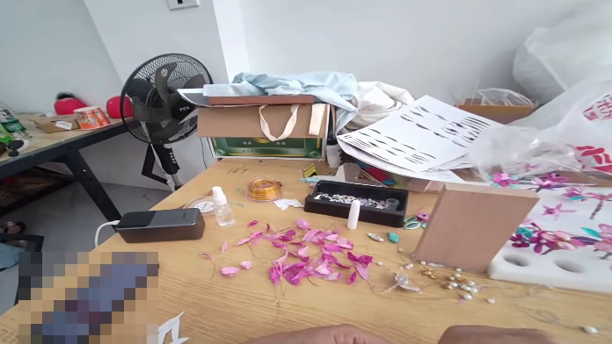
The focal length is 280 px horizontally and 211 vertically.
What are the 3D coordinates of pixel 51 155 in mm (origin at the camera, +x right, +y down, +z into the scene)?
(-955, -92, 898)

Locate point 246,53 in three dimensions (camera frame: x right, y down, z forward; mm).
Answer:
(-248, -625, 1153)

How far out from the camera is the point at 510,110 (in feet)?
2.425

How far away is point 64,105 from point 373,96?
5.573 ft

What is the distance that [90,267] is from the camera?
0.969 ft

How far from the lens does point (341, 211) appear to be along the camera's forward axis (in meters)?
0.493

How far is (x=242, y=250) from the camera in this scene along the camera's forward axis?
1.285ft

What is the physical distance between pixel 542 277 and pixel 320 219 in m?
0.279

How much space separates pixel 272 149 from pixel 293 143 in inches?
2.45

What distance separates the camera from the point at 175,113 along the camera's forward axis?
3.009 ft

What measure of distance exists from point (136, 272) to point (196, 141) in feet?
3.602

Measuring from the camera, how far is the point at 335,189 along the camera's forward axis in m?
0.558

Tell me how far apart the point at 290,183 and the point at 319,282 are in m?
0.308

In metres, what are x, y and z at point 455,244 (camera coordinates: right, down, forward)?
(0.176, 0.118, 0.359)

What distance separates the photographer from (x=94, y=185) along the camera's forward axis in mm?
1111

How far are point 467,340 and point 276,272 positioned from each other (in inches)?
8.76

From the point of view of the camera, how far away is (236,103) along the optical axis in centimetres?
59.9

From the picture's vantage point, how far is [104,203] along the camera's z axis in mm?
1130
